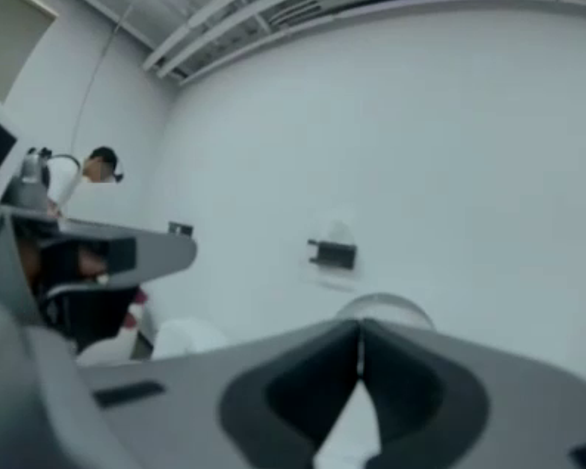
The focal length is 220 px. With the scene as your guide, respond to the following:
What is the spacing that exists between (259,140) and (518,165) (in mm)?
1281

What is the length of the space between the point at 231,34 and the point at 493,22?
7.421 feet

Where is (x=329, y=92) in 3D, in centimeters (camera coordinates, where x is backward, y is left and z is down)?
(-101.5, -15.7, -74.1)

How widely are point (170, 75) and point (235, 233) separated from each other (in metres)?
2.396

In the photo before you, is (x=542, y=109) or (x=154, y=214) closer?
(x=542, y=109)

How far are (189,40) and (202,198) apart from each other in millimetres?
1692

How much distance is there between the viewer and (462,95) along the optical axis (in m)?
0.621

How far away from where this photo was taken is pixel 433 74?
70.2 centimetres

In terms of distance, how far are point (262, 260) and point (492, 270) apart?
96.7 cm

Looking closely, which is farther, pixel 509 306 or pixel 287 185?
pixel 287 185

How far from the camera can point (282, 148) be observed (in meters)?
1.131

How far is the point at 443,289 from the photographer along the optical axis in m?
0.620

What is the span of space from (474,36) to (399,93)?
0.543 m

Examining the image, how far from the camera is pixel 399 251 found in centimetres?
72.7

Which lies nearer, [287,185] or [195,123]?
[287,185]

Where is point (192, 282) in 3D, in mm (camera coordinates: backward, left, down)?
(-1437, 644, 305)

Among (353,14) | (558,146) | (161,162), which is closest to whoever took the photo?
(558,146)

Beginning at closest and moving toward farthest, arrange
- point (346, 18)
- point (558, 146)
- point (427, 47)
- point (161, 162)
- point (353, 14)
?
1. point (558, 146)
2. point (427, 47)
3. point (353, 14)
4. point (346, 18)
5. point (161, 162)

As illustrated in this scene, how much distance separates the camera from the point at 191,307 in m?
1.425

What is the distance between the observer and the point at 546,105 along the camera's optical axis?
1.318ft

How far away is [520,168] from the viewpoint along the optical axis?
48.3 cm

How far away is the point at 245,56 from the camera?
1.624m

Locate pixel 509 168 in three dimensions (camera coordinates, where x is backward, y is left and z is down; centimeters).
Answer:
(-50.7, -73.7, -22.2)
